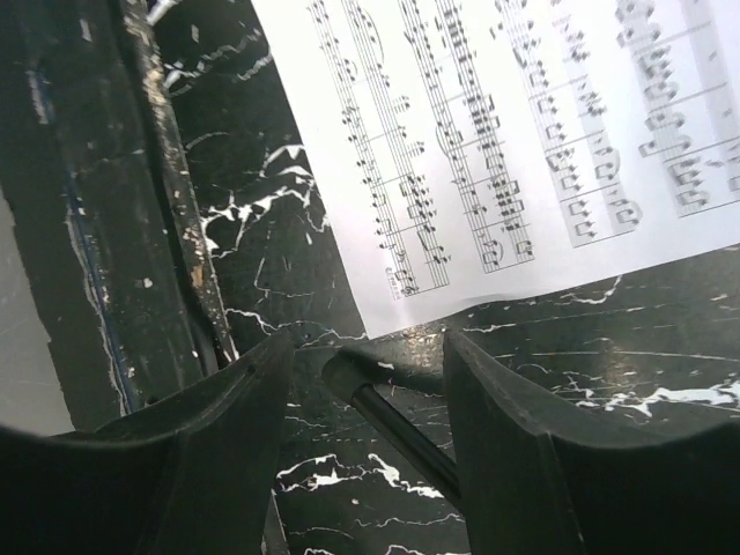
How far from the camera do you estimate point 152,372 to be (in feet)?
0.956

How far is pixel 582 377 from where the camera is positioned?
0.691ft

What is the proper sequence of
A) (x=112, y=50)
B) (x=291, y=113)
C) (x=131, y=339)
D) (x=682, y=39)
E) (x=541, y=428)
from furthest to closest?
(x=131, y=339)
(x=112, y=50)
(x=291, y=113)
(x=682, y=39)
(x=541, y=428)

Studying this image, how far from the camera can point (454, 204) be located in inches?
8.40

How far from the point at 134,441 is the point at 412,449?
15.2 centimetres

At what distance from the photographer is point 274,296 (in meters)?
0.251

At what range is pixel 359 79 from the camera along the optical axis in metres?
0.216

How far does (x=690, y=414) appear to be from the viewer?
0.200m

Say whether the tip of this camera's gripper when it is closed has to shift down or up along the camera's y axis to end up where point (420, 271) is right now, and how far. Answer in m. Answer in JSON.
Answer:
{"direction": "up", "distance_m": 0.025}

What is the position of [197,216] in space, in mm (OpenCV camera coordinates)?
(-103, -39, 267)

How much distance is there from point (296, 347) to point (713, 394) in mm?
200

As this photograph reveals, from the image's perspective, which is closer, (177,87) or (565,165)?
(565,165)

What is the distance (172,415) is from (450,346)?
0.274 ft

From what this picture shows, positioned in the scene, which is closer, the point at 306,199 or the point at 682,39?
the point at 682,39

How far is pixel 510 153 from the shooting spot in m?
0.202

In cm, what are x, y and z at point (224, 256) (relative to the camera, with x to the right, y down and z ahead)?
(-8.2, -1.5, 25.5)

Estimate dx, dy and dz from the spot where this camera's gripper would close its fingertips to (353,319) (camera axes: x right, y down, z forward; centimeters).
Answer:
(-0.8, 0.0, 9.0)

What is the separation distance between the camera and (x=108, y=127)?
26.7 cm

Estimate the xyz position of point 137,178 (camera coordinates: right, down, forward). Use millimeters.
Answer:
(-139, -62, 269)

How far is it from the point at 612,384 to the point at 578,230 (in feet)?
0.239

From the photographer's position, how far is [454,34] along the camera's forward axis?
20.0 cm

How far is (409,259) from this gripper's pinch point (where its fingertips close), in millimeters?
84

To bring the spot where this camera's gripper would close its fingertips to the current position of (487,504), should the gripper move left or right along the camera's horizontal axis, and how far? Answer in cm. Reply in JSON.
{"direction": "right", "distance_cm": 2.6}

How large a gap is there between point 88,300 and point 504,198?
263 mm

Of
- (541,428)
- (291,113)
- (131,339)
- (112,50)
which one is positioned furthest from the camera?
(131,339)

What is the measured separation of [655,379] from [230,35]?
264 millimetres

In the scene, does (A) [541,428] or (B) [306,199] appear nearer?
(A) [541,428]
